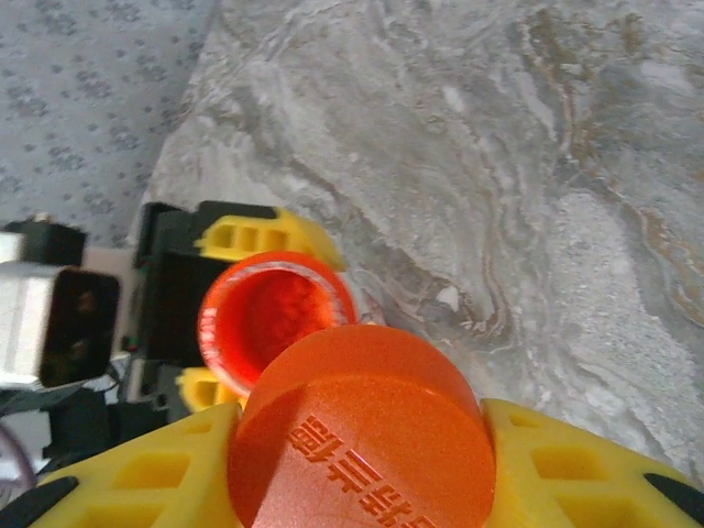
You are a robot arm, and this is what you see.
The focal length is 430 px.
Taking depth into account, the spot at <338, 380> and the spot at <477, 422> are 0.03 m apart.
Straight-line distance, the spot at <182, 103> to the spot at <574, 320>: 0.61 m.
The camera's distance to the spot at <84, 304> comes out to 0.16 m.
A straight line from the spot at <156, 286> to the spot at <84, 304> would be 0.04 m long.
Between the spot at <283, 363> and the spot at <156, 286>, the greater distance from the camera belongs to the spot at <156, 286>.
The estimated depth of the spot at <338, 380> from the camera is 0.07 m.
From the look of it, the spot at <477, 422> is 0.08 m from the camera.
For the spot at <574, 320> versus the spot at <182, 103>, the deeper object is the spot at <182, 103>.
